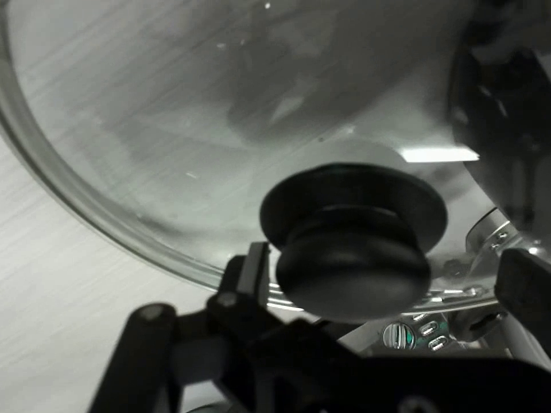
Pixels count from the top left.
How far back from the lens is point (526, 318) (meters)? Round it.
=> It's roughly 0.14 meters from the lens.
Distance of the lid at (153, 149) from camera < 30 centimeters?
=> Yes.
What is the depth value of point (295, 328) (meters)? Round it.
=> About 0.10 meters.
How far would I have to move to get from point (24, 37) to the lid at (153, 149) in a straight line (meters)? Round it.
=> It's about 0.07 meters.
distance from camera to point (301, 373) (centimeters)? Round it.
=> Roughly 8 centimeters from the viewpoint.
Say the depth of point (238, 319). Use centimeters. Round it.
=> Approximately 11 centimeters.
